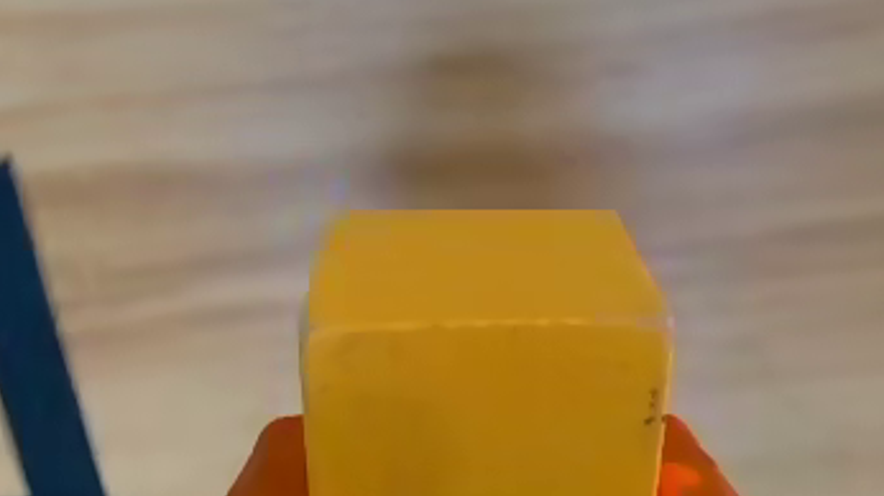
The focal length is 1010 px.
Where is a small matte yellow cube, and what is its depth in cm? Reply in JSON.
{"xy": [486, 348], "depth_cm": 10.6}
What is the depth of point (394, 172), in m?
0.202
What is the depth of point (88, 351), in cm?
22.3
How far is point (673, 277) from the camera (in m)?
0.209
